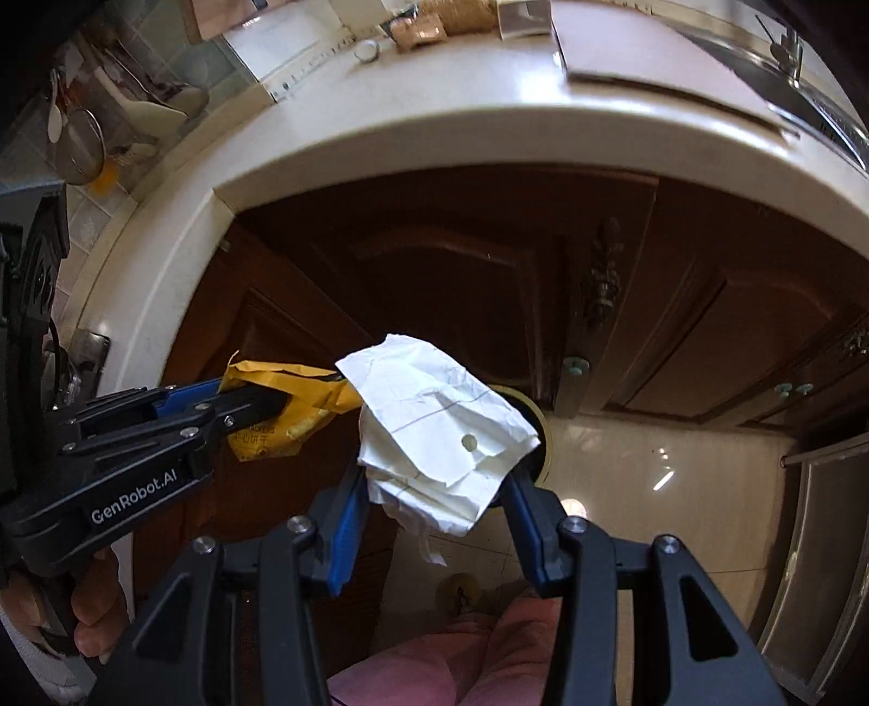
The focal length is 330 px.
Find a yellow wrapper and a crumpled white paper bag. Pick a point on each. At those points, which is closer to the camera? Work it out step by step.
Yellow wrapper: at (304, 415), depth ≈ 15.1 cm
Crumpled white paper bag: at (440, 434), depth ≈ 9.6 cm
Compare the depths: 9.6 < 15.1
Closer: crumpled white paper bag
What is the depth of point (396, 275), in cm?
33.7
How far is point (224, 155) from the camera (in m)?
0.245
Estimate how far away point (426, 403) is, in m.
0.101
